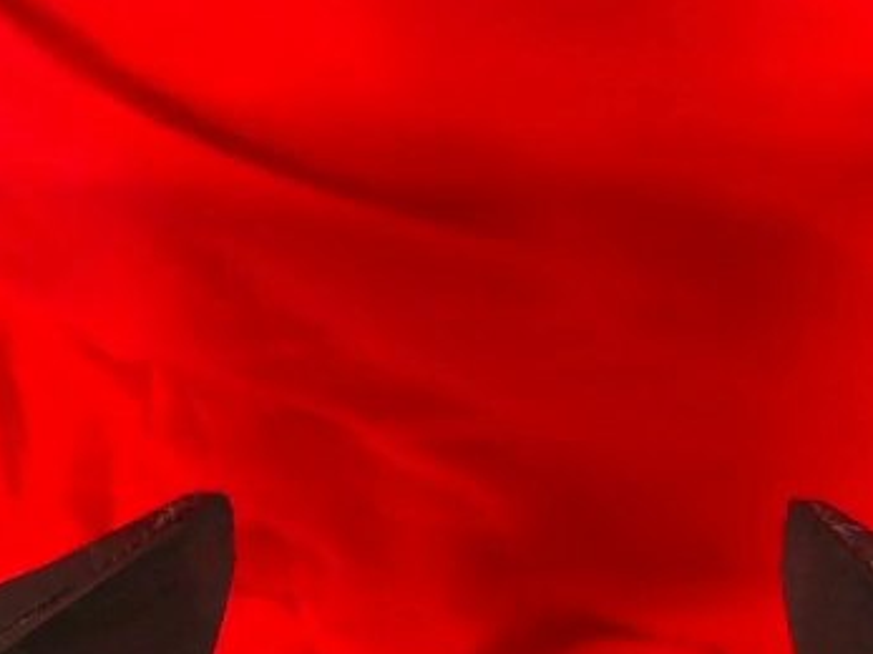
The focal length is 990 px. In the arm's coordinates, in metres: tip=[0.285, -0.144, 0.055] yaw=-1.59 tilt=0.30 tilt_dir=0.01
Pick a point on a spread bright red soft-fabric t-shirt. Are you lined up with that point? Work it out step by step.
Spread bright red soft-fabric t-shirt: at (582, 250)
Spot straight below the gripper: (512, 374)
Gap right in the picture ≈ 0.013 m
Gap up in the picture ≈ 0.025 m
Picture right, in the arm's axes = (cos(yaw), sin(yaw)) = (cos(-1.59), sin(-1.59)) = (-0.019, -1.000)
Picture up, in the arm's axes = (-sin(yaw), cos(yaw)) = (1.000, -0.019)
Move = gap right · picture right + gap up · picture up = 0.013 · (-0.019, -1.000) + 0.025 · (1.000, -0.019) = (0.025, -0.013) m
New position = tip + move = (0.285, -0.144) + (0.025, -0.013) = (0.310, -0.157) m
Distance to move = √(0.025² + (-0.013)²) = 0.028 m
Lined up (within 0.02 m)? 0.028 ≥ 0.02, so no
